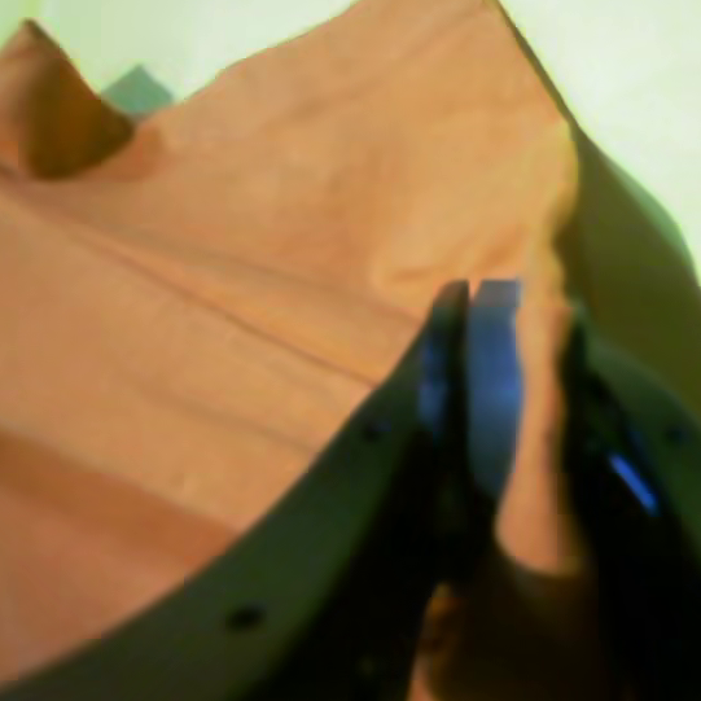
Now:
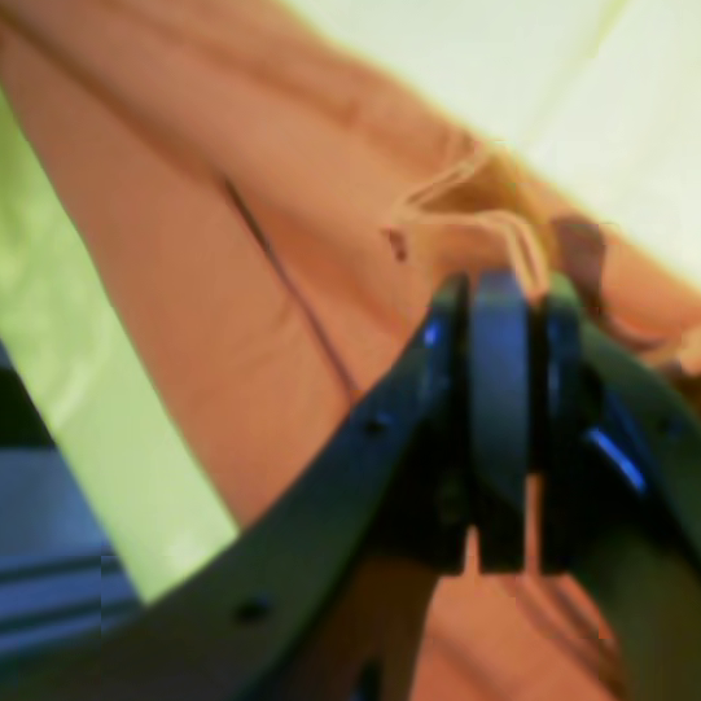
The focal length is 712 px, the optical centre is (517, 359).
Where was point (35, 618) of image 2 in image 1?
out of view
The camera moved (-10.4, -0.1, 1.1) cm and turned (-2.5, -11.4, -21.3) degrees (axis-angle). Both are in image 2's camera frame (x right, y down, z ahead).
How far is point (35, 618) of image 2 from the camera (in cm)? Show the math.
Match in image 1: out of view, so can't triangulate
Estimated depth ≈ 36.8 cm
